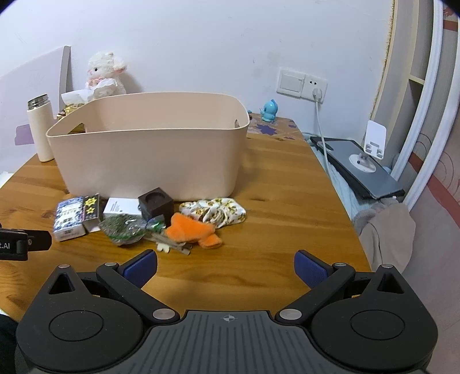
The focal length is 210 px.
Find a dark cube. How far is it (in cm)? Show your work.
Location: (155, 203)
Opposite edges: (138, 200), (173, 209)
Span in pixels = sqrt((173 - 138)^2 + (209 - 200)^2) = 36 px
True span: about 4.3 cm
Depth = focal length * true span / span in pixels = 210 * 4.3 / 36 = 25.1 cm
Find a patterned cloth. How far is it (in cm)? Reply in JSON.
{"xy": [219, 212], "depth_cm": 26.0}
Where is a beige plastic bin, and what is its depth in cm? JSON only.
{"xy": [181, 143], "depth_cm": 23.1}
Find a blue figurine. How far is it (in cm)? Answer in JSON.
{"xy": [270, 108], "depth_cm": 59.6}
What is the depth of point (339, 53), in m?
0.517
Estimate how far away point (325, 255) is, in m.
0.253
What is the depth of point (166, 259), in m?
0.228
